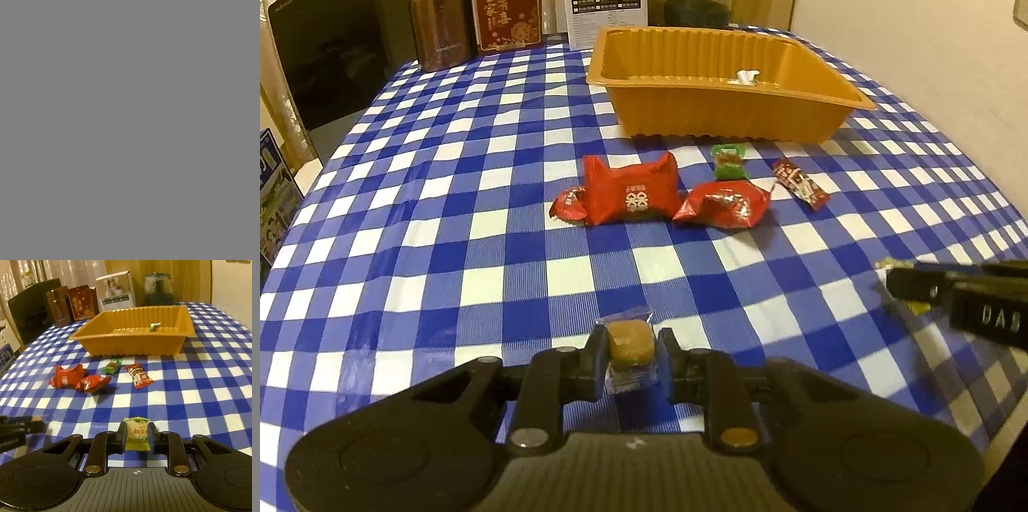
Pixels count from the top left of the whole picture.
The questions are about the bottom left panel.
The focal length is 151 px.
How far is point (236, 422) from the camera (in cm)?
17.3
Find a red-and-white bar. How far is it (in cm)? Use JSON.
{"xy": [139, 376], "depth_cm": 25.5}
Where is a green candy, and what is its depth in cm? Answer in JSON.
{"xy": [112, 367], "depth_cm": 28.1}
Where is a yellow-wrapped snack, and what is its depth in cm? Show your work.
Pixel: (137, 432)
Endpoints: (136, 417), (137, 451)
Size in the image = √((137 - 136)² + (451 - 417)²) = 34 px
Actual size ≈ 3.1 cm
Depth = focal length × actual size / size in the image = 151 × 3.1 / 34 = 13.8 cm
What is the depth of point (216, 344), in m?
0.324
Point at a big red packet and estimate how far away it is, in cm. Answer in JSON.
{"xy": [64, 376], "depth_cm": 26.2}
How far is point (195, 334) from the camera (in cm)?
37.2
